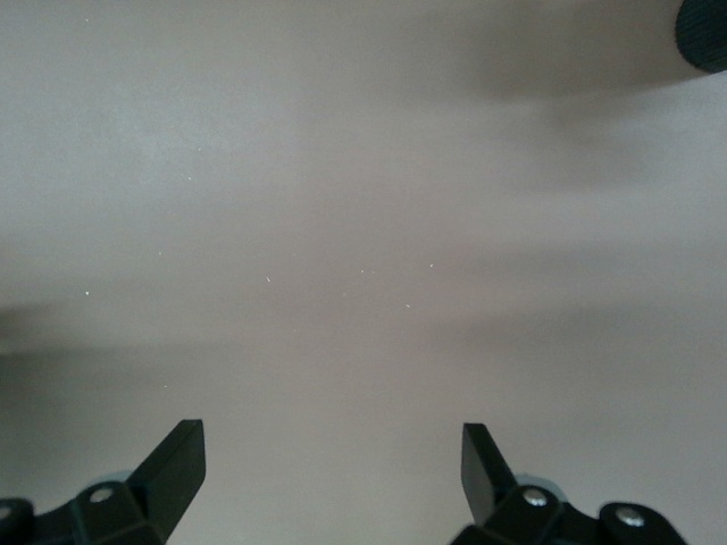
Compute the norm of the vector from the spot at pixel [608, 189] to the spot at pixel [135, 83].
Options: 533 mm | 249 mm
533 mm
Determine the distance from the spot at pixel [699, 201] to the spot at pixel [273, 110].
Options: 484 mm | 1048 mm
484 mm
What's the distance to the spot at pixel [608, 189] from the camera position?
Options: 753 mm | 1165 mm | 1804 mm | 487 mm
487 mm
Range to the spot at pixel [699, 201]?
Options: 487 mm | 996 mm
487 mm
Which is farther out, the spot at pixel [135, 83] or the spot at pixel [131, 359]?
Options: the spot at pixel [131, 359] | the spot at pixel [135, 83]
the spot at pixel [131, 359]
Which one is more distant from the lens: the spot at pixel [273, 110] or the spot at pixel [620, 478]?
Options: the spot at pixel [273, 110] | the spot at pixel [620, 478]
the spot at pixel [620, 478]
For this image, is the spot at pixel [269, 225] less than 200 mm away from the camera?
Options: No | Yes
No
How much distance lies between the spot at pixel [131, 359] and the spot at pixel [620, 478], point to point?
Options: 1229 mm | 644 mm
644 mm
